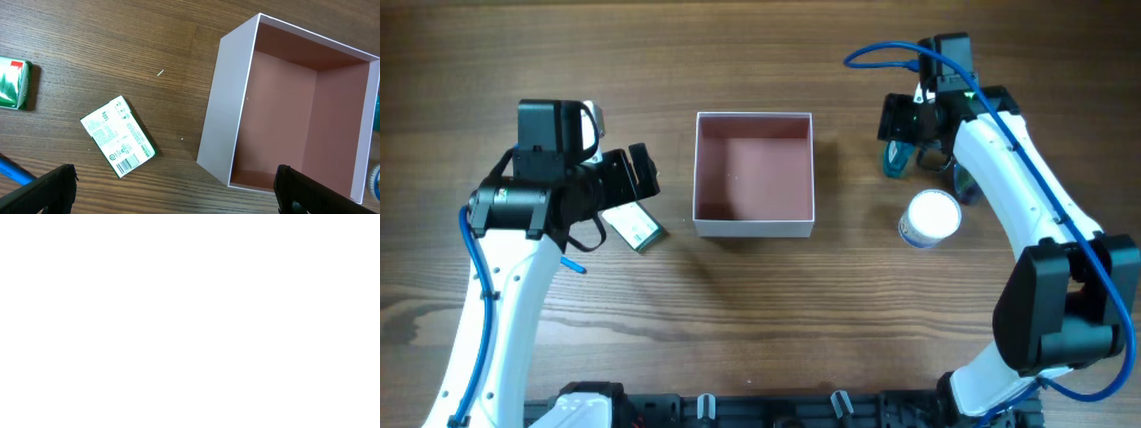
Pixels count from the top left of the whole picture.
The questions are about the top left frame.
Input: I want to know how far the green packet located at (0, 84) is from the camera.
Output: roughly 8.7 inches
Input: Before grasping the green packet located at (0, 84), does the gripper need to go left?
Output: yes
